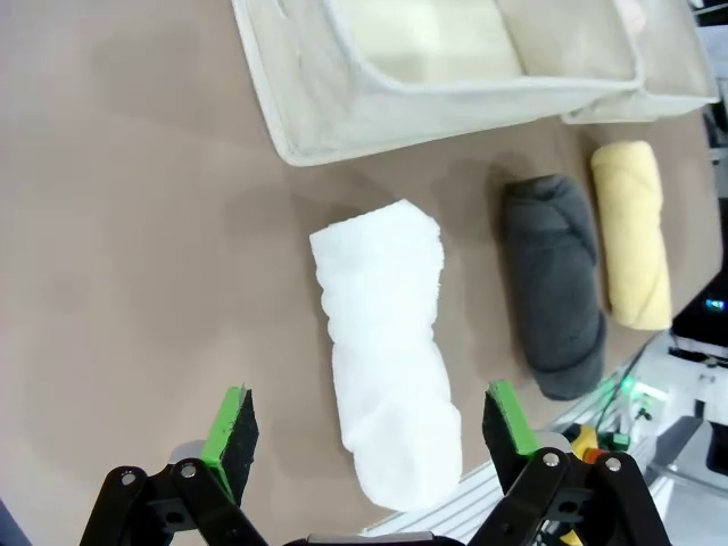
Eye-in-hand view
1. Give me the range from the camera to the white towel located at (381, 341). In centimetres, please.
24.9 centimetres
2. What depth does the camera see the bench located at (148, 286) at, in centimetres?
24.6 centimetres
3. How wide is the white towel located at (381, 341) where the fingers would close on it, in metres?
0.075 metres
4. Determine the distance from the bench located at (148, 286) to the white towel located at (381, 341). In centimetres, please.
15.6 centimetres
